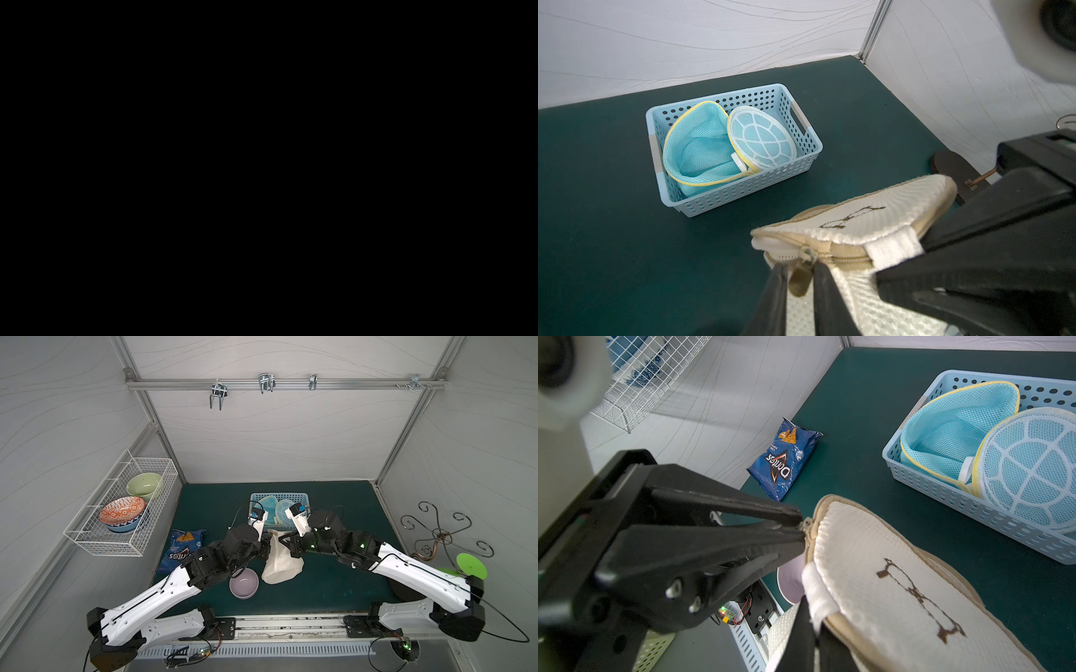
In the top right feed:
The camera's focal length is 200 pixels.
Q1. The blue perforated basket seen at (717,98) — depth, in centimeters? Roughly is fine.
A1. Around 42 cm.

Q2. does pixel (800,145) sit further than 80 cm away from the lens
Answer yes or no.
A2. No

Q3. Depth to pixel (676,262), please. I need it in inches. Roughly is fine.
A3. 13 in, roughly.

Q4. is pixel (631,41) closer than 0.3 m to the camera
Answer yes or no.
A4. No

